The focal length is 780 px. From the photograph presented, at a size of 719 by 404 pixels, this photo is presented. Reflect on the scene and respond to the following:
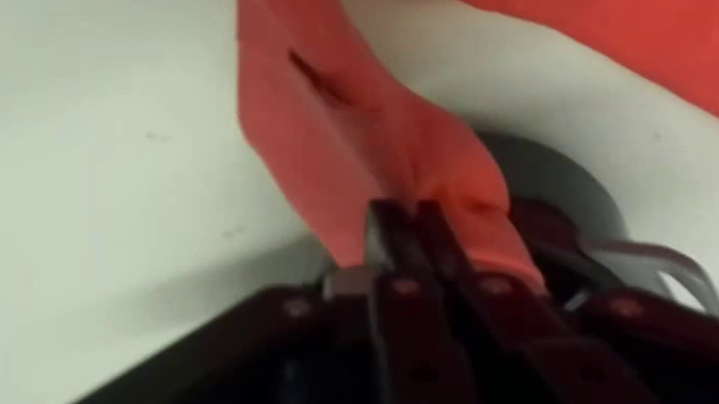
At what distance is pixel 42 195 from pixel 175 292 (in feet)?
0.241

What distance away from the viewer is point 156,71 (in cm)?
29.4

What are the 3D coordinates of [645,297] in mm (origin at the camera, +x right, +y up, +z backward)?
(43, -15, -129)

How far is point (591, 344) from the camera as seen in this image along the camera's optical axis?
0.110 metres

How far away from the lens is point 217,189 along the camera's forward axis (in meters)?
0.319

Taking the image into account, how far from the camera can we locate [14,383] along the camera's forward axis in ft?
1.290

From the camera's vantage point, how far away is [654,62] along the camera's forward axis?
0.895 feet

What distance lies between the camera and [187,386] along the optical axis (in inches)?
3.99

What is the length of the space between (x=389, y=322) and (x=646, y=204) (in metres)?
0.212

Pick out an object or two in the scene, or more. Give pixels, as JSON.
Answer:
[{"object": "sleeve cloth", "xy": [316, 48]}]

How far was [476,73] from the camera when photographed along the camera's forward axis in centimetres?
28.3

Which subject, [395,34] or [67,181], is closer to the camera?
[395,34]

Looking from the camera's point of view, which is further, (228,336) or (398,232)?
(398,232)

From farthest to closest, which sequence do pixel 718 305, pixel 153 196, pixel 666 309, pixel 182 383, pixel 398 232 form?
pixel 153 196 → pixel 718 305 → pixel 398 232 → pixel 666 309 → pixel 182 383

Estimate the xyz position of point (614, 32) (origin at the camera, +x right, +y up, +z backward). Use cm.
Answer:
(8.3, 5.6, -26.8)

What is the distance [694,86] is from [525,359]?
19.9 centimetres

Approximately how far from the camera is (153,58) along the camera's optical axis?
0.955 ft

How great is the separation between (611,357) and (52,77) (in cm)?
25.6
